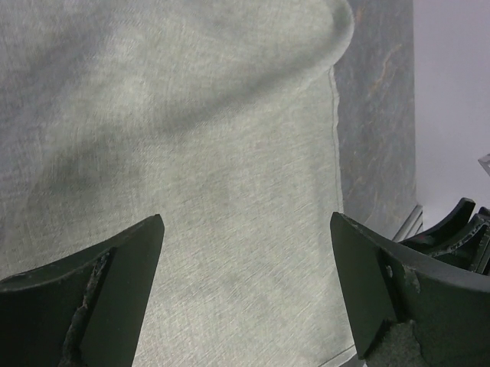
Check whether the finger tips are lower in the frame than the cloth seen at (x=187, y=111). yes
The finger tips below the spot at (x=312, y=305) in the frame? no
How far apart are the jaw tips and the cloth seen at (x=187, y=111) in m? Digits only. 0.089
